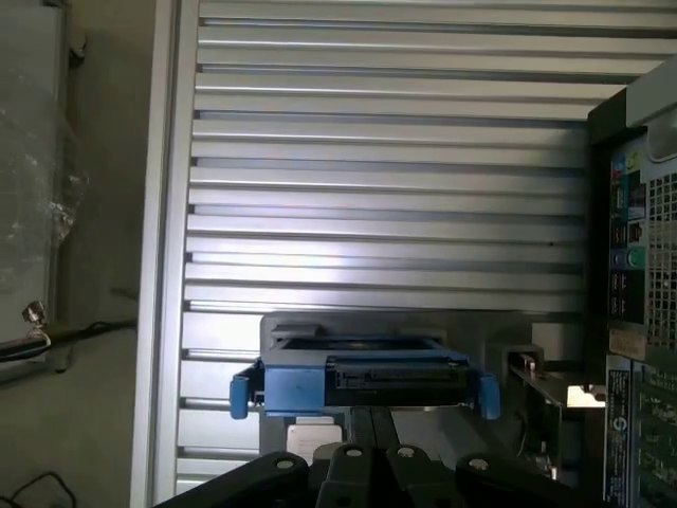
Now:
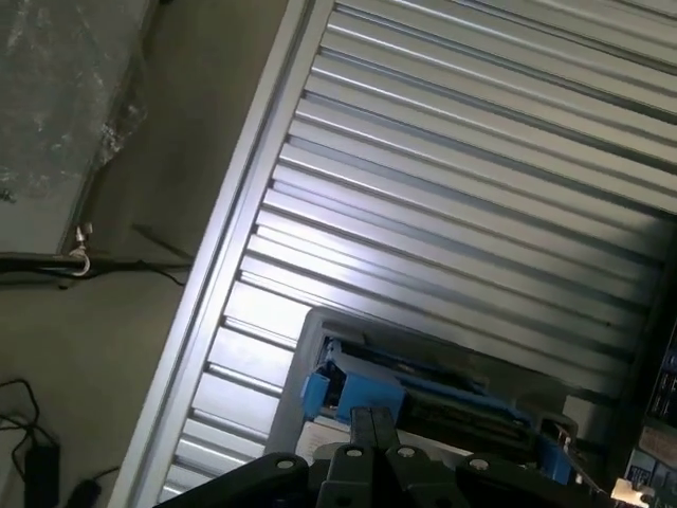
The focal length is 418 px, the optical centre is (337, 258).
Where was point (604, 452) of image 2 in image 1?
[584, 366]
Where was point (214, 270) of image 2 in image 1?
[162, 308]
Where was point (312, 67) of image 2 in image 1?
[196, 86]
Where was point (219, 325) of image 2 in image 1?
[181, 359]
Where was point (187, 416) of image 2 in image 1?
[177, 456]
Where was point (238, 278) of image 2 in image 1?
[187, 309]
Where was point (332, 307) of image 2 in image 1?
[284, 309]
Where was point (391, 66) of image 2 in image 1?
[272, 62]
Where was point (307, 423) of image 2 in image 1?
[290, 427]
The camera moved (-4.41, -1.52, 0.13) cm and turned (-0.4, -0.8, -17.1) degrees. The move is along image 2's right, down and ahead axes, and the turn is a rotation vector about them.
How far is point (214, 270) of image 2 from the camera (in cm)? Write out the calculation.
In image 1: (162, 308)
Lens distortion: small
Corrected for the turn = (162, 308) rotated by (0.4, 0.8, 17.1) degrees = (162, 252)
Shift in x = 162 − 214 = -52 px
Pixels from centre = 162 − 337 = -175 px
Depth = (focal length × move right − pixels from centre × move ahead) ÷ shift = (418 × (-4.41) − (-175) × 0.13) ÷ (-52) = (-1843.38 − (-22.75)) ÷ (-52) = -1820.63 ÷ (-52) = 35.0 cm
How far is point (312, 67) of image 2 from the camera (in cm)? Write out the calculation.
In image 1: (196, 86)
Lens distortion: small
Corrected for the turn = (196, 86) rotated by (0.4, 0.8, 17.1) degrees = (259, 50)
Shift in x = 259 − 312 = -53 px
Pixels from centre = 259 − 337 = -78 px
Depth = (focal length × move right − pixels from centre × move ahead) ÷ shift = (418 × (-4.41) − (-78) × 0.13) ÷ (-53) = (-1843.38 − (-10.14)) ÷ (-53) = -1833.24 ÷ (-53) = 34.6 cm
